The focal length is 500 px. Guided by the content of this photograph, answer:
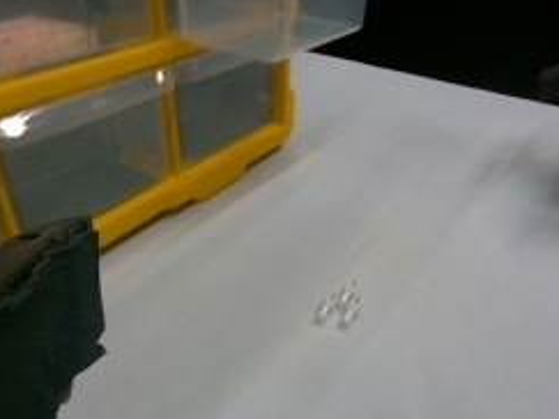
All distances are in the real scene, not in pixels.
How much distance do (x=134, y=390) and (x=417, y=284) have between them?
0.574ft

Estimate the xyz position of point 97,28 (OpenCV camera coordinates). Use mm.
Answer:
(-100, -100, 281)

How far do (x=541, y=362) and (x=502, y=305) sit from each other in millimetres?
43

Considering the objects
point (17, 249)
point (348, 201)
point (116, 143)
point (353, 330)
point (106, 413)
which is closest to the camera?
point (17, 249)

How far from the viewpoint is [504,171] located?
432 mm

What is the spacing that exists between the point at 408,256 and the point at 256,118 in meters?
0.176

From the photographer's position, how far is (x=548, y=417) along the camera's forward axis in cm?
23.2

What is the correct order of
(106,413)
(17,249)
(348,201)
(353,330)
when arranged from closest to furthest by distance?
(17,249) < (106,413) < (353,330) < (348,201)

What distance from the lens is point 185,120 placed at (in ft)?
1.167

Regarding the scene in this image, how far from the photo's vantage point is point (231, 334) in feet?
0.894

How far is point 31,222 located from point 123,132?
0.077 metres

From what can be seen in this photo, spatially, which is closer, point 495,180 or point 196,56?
point 196,56

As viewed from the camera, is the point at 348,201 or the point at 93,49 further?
the point at 348,201

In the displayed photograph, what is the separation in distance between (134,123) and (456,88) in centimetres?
42.0

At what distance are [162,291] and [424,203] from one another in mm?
209

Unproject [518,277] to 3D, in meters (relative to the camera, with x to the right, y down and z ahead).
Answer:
(0.155, 0.044, 0.316)

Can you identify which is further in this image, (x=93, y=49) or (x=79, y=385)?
(x=93, y=49)

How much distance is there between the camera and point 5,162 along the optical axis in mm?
260

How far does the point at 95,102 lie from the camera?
0.279 m

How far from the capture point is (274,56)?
282 millimetres

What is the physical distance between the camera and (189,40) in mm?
307

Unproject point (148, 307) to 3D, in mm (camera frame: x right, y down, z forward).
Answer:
(-75, 56, 289)

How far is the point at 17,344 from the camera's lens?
0.069m
